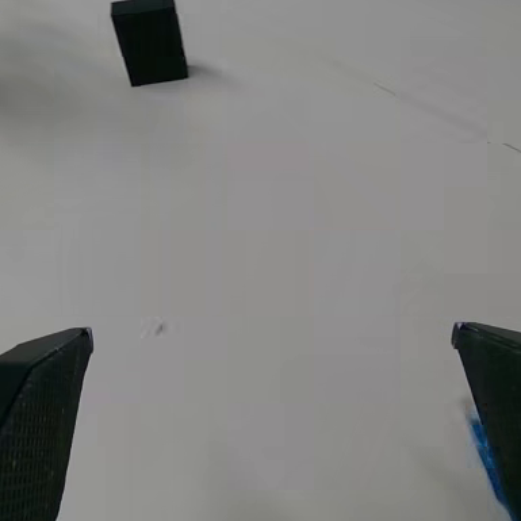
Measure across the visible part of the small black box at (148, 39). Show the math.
Actual span ≈ 4.4 cm
Edge pixels: (121, 45), (181, 34)
Span in the image = √((181 − 121)² + (45 − 34)²) = 61 px
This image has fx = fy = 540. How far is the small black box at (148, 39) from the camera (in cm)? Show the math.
Distance = focal length × actual span / span in the image = 540 × 4.4 / 61 = 39.0 cm
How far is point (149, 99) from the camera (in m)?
0.378
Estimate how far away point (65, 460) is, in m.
0.087
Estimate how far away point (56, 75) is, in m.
0.412
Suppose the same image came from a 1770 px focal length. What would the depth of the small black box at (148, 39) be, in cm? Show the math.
Distance = focal length × actual span / span in the image = 1770 × 4.4 / 61 = 127.7 cm
